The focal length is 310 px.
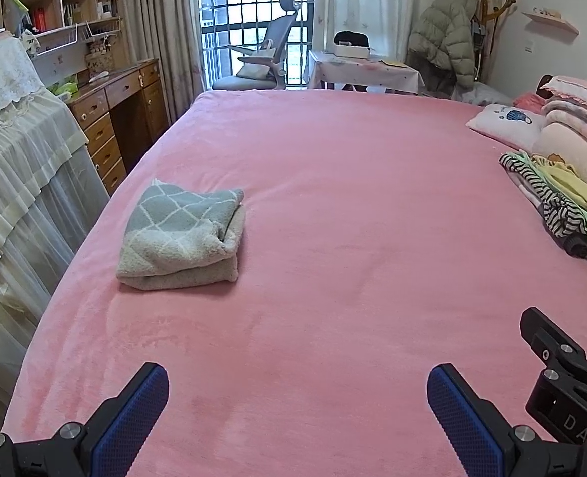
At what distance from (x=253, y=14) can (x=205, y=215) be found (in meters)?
2.325

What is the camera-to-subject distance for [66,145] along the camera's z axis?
965 mm

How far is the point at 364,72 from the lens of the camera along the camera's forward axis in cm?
166.5

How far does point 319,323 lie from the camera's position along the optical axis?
446mm

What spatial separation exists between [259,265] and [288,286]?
72 mm

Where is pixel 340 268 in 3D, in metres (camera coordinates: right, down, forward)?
(0.083, 0.051, 0.532)

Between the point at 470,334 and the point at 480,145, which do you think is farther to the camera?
the point at 480,145

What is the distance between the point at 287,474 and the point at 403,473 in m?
0.142

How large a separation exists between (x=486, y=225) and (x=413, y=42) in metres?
1.820

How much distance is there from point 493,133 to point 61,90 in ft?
7.321

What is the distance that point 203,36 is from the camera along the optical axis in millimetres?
2106

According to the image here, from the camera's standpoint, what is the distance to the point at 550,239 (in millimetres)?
653

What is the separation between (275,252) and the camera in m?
0.564

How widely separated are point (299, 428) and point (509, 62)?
8.993ft

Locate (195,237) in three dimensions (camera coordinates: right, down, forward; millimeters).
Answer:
(-159, -4, 486)

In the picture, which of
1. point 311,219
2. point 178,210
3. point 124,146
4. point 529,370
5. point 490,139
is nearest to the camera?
point 529,370

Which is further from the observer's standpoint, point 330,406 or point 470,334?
point 470,334

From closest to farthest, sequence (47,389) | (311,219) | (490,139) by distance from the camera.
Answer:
1. (47,389)
2. (311,219)
3. (490,139)

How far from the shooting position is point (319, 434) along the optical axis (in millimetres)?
316

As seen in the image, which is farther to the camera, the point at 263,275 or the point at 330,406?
the point at 263,275

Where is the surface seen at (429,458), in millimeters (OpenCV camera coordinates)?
(173, 270, 286)

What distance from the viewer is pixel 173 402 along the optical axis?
1.127 ft

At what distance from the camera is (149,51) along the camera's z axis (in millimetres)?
1884
